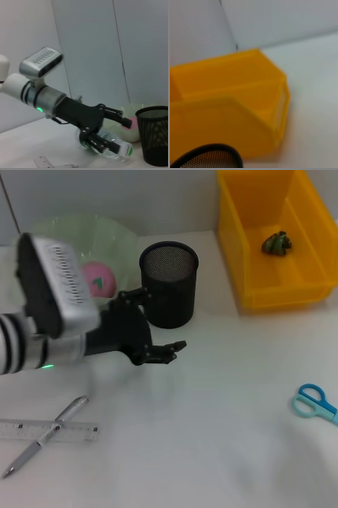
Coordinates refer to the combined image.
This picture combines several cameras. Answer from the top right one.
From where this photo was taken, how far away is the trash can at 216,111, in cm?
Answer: 31.8 centimeters.
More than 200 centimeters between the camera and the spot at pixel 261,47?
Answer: Nope.
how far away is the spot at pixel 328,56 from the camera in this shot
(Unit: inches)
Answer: 24.4 inches.
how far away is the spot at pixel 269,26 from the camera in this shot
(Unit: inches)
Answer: 28.5 inches.
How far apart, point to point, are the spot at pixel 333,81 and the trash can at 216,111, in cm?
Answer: 28.5 centimeters.
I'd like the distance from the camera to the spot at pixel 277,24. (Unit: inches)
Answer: 28.2 inches.
